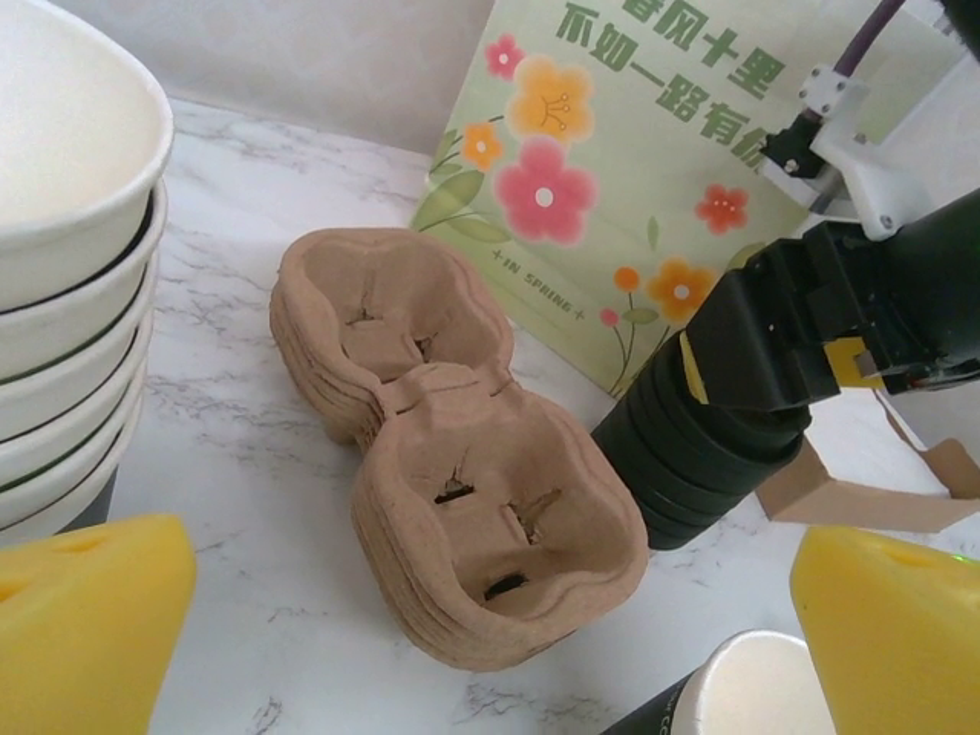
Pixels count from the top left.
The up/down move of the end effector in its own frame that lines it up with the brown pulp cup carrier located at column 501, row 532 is 13 centimetres down.
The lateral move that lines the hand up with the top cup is 9 centimetres to the left.
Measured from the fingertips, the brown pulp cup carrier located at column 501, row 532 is 18 centimetres away.
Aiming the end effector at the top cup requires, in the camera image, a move up.
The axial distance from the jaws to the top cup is 7 centimetres.
